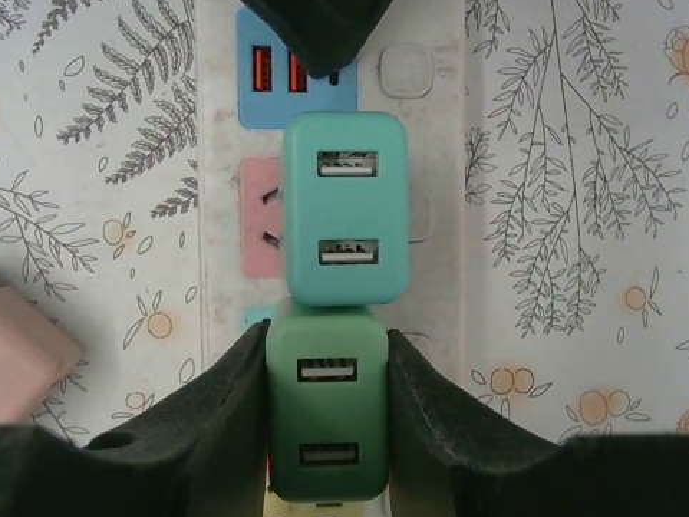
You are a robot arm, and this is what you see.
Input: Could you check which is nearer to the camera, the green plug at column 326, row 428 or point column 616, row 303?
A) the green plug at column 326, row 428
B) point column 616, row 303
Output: A)
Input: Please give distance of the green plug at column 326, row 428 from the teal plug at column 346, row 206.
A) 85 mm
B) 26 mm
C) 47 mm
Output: C)
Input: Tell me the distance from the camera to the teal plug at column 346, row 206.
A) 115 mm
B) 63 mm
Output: A)
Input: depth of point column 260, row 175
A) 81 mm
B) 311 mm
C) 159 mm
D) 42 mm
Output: C)
